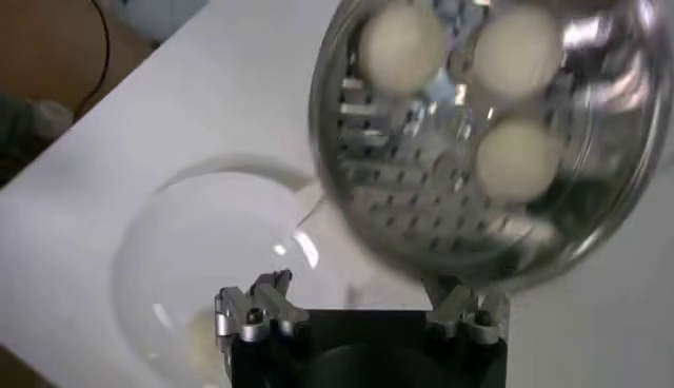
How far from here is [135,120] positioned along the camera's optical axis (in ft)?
1.442

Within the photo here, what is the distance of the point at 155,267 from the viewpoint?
46.6 centimetres

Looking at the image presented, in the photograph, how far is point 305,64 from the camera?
1.501 ft

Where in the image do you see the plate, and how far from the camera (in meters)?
(201,243), 0.469 meters

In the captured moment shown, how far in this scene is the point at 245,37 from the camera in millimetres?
442

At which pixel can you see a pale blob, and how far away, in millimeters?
(202, 338), 490 millimeters

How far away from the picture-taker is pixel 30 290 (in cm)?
45.3

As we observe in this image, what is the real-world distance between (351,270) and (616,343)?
0.473 m

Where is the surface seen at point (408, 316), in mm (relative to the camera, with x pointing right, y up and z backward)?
(32, -54, -163)

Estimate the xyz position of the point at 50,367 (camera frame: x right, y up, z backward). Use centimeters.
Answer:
(-39.8, -22.8, -47.2)

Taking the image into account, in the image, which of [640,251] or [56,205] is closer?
[56,205]

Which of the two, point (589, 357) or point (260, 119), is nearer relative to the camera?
point (260, 119)

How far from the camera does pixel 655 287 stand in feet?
1.880

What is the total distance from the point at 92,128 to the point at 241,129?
0.185 meters

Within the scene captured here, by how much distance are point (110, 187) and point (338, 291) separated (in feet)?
1.115

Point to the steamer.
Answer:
(422, 222)

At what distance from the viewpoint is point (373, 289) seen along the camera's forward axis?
52.3 centimetres

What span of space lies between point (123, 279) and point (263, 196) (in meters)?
0.218

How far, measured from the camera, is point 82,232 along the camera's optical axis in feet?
1.477
